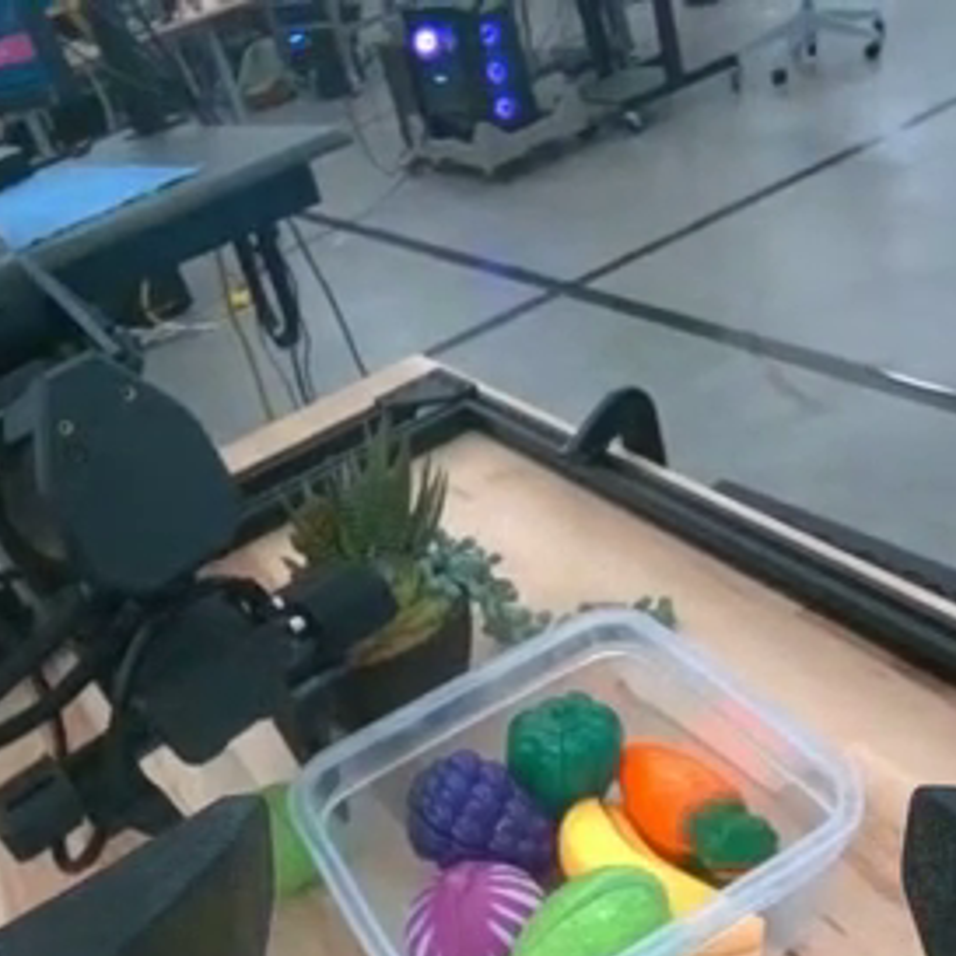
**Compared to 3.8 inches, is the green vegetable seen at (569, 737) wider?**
nope

